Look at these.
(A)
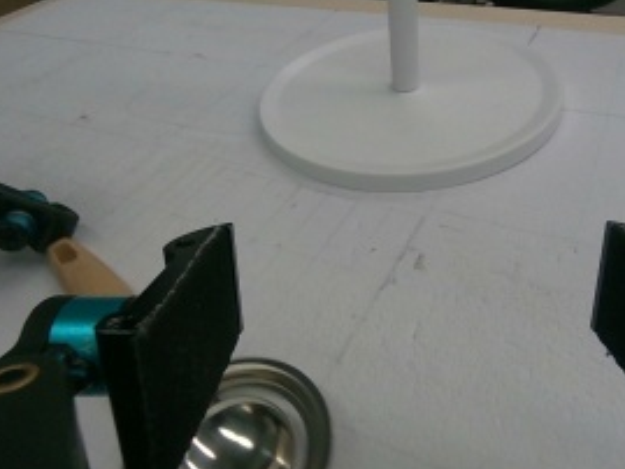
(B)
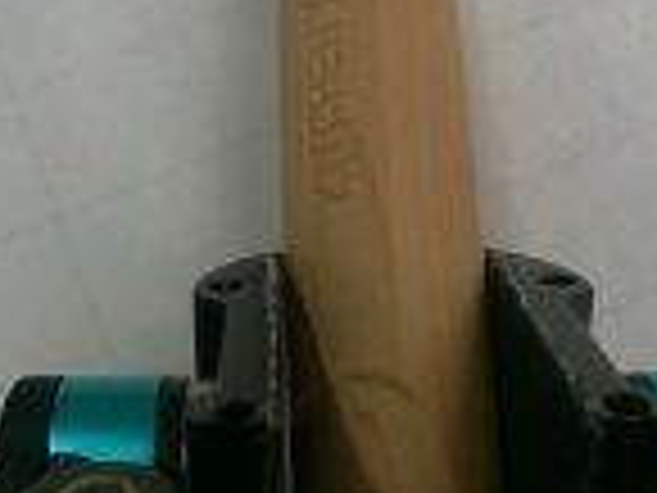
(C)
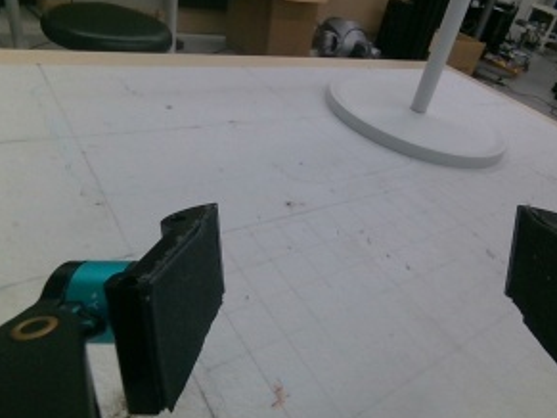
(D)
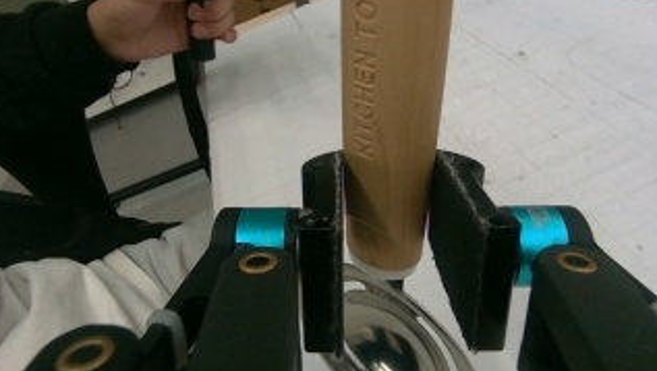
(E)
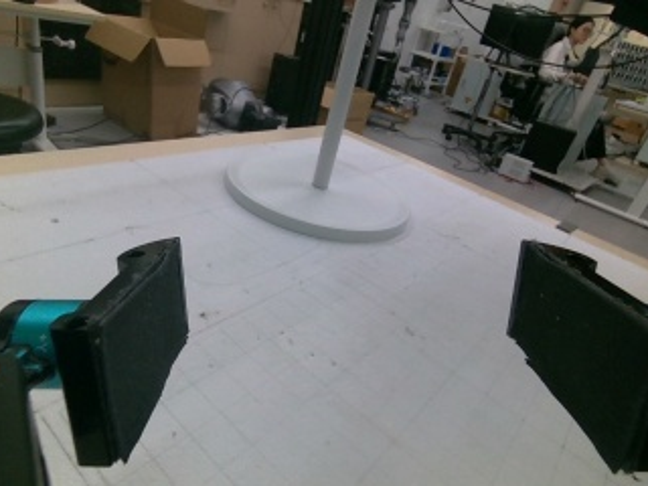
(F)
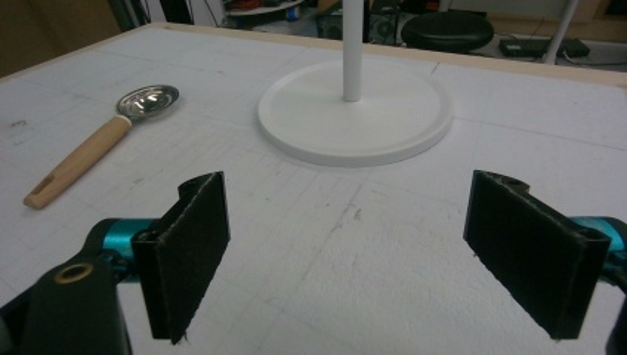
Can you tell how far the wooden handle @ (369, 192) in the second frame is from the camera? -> Around 9.2 cm.
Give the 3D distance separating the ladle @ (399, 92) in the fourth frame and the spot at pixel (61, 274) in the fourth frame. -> roughly 35.2 cm
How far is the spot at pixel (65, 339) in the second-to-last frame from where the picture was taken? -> It's about 6.2 cm away.
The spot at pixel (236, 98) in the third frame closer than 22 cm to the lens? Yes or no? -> No
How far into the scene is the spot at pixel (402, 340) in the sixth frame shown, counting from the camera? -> It's 17.0 cm away.
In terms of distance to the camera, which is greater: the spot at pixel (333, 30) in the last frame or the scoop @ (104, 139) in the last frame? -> My answer is the spot at pixel (333, 30) in the last frame.
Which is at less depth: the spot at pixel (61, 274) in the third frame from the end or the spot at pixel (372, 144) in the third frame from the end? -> The spot at pixel (372, 144) in the third frame from the end, I think.
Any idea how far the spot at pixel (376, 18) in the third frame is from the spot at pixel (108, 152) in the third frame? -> Approximately 322.9 cm.
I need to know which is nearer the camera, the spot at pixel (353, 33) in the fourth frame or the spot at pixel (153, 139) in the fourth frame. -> That would be the spot at pixel (353, 33) in the fourth frame.
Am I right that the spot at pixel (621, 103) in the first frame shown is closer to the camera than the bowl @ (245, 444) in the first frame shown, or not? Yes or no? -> No
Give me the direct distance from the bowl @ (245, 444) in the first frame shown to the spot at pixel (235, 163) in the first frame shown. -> The distance is about 19.1 cm.
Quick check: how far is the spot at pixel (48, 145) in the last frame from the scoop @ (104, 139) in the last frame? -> approx 8.6 cm
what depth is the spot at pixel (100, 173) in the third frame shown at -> Depth: 27.7 cm.
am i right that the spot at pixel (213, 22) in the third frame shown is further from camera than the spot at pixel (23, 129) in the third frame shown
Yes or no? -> Yes
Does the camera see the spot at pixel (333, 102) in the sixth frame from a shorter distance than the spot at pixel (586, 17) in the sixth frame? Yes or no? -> Yes
